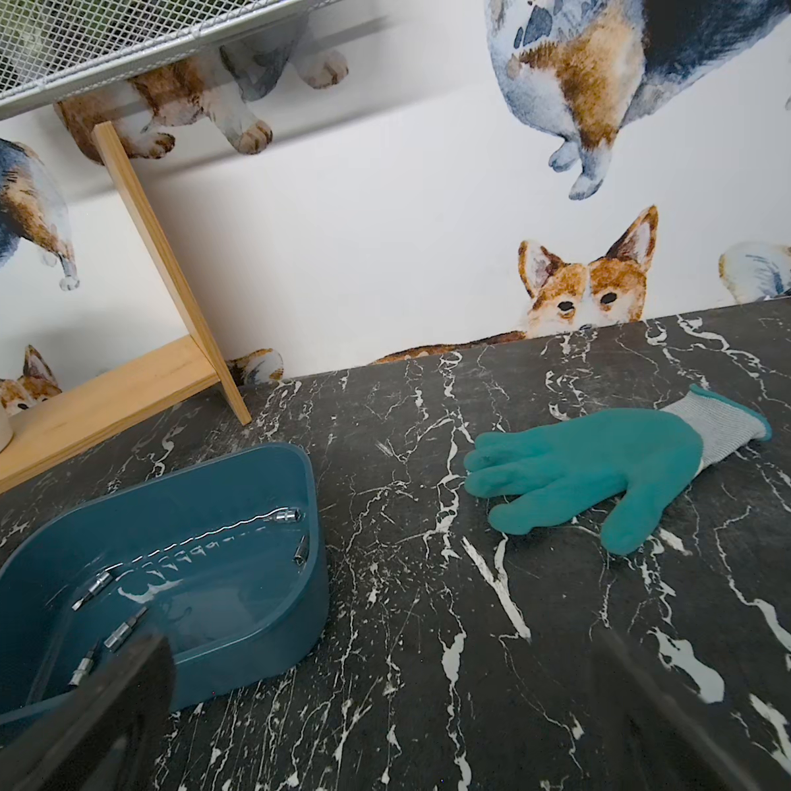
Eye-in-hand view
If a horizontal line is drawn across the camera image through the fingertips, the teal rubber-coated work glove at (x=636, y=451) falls above it.
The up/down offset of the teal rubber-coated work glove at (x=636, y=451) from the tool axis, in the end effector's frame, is 3.7 inches down.
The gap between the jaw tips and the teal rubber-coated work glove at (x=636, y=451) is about 12.1 inches.
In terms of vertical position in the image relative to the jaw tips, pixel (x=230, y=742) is further down.
